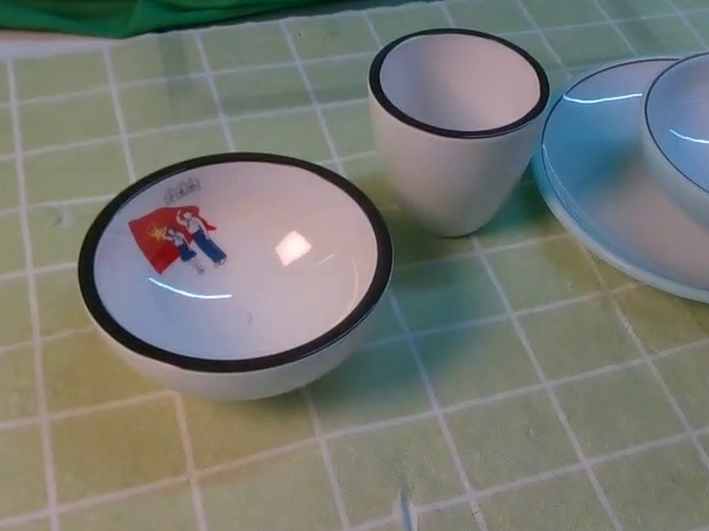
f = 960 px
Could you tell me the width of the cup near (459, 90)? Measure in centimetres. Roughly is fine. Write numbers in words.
Seven centimetres
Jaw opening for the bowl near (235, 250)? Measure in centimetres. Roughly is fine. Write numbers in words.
Eleven centimetres
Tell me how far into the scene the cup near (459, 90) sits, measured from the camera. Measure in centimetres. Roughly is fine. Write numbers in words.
Forty-four centimetres
